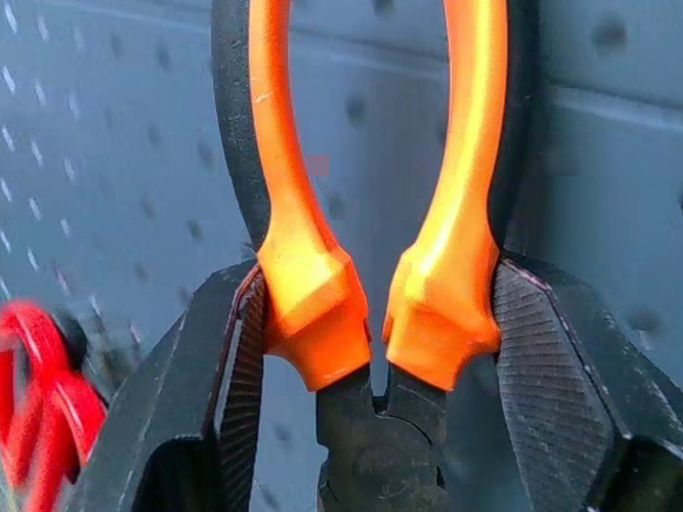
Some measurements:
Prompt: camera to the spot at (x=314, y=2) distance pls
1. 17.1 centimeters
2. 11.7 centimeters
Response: 2

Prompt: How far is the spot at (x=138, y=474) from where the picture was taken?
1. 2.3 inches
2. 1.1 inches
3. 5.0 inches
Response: 1

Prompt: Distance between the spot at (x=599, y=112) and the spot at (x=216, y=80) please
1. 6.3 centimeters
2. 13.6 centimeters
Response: 1

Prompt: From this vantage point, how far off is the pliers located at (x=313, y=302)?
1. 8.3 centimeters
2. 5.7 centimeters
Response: 1

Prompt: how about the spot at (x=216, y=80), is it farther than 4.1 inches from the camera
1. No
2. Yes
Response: 1

